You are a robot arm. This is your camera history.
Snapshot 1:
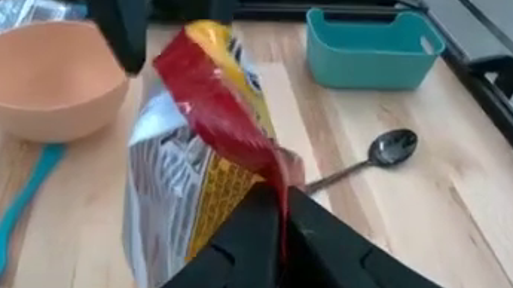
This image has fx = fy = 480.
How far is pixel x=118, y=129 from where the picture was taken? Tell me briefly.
Pixel x=118, y=129 sits about 19in away.
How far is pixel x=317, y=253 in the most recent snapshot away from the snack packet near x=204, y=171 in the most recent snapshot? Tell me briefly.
About 2in apart.
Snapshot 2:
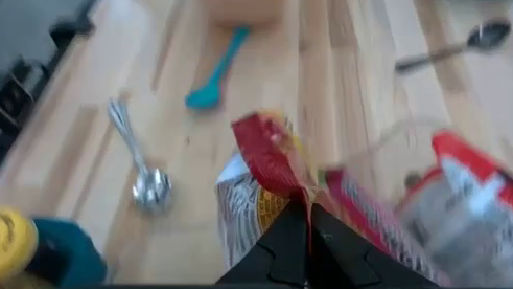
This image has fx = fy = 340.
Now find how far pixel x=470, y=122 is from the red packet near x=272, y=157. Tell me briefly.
Somewhere around 14in.
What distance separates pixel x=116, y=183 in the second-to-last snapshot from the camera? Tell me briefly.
17in.
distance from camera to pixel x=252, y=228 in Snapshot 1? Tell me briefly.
Estimated at 3in.
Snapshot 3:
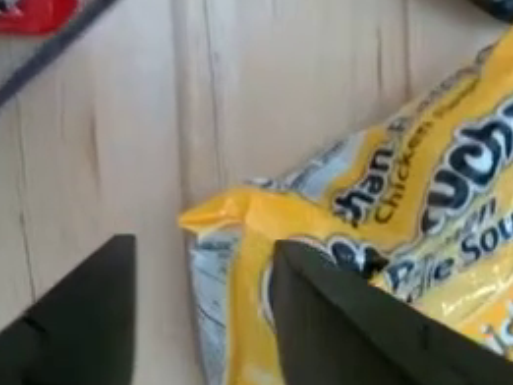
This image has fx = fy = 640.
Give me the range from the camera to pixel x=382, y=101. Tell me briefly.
It's 8in away.
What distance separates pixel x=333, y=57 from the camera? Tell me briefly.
That's 8in.
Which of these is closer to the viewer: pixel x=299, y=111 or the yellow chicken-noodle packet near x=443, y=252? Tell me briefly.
The yellow chicken-noodle packet near x=443, y=252 is closer to the camera.
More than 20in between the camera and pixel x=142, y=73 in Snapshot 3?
no
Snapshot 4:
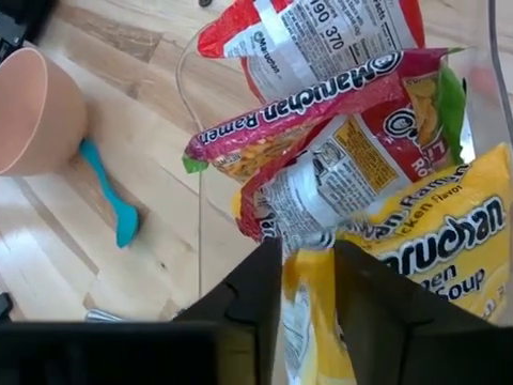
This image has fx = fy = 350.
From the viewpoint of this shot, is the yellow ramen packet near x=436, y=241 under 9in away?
yes
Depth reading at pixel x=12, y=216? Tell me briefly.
20in.
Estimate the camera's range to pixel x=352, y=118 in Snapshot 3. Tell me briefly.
8in, roughly.
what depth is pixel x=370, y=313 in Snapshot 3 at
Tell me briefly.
It's 3in away.
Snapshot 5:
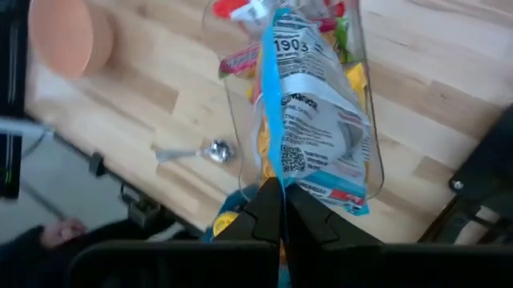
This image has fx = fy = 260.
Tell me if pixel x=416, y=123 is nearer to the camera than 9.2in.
no
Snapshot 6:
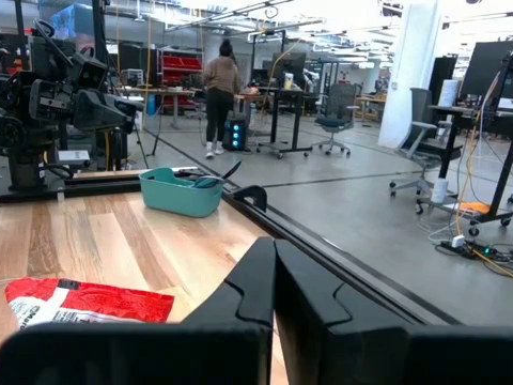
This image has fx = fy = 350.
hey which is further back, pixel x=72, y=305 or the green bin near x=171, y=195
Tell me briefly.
The green bin near x=171, y=195 lies farther out.
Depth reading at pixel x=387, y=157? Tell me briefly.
Estimated at 222in.
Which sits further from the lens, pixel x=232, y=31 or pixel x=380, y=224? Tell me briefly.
It would be pixel x=232, y=31.
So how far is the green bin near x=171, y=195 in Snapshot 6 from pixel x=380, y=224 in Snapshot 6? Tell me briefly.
Somewhere around 113in.
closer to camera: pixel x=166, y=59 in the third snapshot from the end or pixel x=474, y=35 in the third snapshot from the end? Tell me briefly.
Going with pixel x=474, y=35 in the third snapshot from the end.
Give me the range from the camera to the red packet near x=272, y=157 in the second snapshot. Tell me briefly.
Around 5in.
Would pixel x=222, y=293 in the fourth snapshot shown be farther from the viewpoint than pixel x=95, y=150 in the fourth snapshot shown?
no
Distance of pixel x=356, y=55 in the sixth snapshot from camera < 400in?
yes
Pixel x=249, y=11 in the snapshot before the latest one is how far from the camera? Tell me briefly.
Roughly 11in.
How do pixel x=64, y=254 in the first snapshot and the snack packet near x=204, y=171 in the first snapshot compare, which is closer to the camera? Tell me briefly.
Closer: the snack packet near x=204, y=171 in the first snapshot
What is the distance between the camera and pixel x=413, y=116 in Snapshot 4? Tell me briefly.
6in.
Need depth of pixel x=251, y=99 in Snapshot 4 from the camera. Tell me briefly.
Approximately 13in.
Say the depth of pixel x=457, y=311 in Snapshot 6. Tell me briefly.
78in or so.
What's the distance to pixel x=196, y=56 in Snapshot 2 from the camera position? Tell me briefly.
Roughly 18in from the viewpoint.
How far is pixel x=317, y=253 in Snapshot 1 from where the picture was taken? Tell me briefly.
I'd say 3in.
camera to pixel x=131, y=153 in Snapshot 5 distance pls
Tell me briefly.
Its depth is about 21in.
